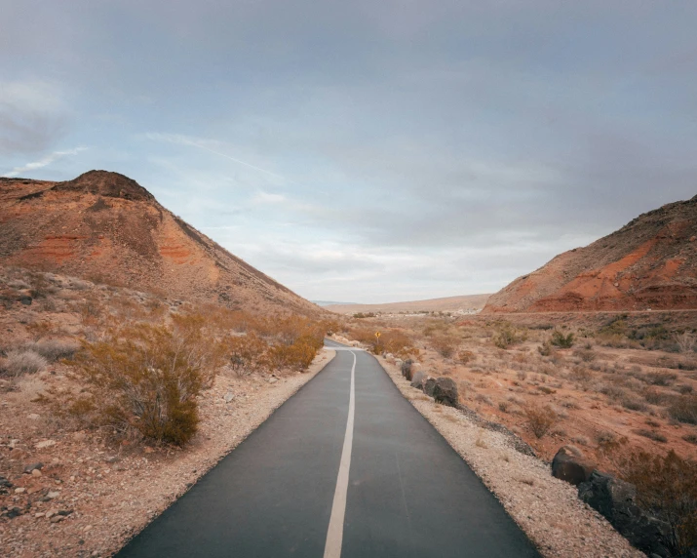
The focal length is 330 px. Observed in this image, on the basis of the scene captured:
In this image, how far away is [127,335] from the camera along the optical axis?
711cm

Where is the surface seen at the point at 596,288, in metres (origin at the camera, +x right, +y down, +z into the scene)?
(32.21, 1.20, 43.53)

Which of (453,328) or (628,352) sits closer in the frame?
(628,352)

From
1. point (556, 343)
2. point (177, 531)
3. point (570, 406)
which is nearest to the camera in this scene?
point (177, 531)

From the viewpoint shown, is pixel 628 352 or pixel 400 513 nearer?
pixel 400 513

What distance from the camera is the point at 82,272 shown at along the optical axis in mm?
36375

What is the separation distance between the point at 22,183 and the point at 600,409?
6900 centimetres

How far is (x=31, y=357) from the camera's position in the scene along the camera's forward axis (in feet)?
26.2

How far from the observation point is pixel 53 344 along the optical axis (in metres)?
9.27

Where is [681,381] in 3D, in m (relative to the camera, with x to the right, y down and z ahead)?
(14.09, 4.35, 14.15)

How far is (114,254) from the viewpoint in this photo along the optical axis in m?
39.5

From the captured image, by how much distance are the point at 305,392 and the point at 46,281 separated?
59.4ft

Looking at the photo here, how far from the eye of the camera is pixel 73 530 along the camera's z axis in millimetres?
3527

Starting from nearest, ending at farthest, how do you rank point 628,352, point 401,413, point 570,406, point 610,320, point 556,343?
point 401,413 < point 570,406 < point 628,352 < point 556,343 < point 610,320

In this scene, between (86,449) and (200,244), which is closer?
(86,449)

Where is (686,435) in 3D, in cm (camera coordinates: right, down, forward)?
(886, 410, 877)

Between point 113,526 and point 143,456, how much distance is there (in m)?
1.98

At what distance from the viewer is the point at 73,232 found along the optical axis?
132 feet

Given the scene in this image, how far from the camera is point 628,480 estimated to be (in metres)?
4.92

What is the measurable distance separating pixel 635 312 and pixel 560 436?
3407cm

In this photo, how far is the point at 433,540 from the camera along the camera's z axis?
3.46 m

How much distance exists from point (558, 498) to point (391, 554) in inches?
119

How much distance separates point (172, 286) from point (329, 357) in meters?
28.6
